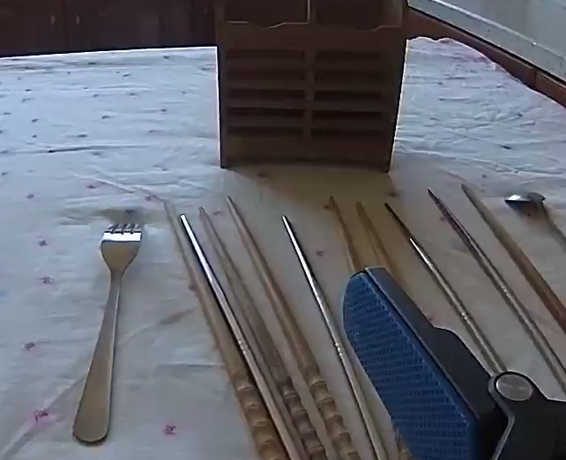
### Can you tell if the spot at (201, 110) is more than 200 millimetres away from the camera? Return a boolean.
true

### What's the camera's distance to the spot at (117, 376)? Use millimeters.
about 244 millimetres

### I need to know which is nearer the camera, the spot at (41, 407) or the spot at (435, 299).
the spot at (41, 407)

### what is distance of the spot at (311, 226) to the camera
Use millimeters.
about 370 millimetres

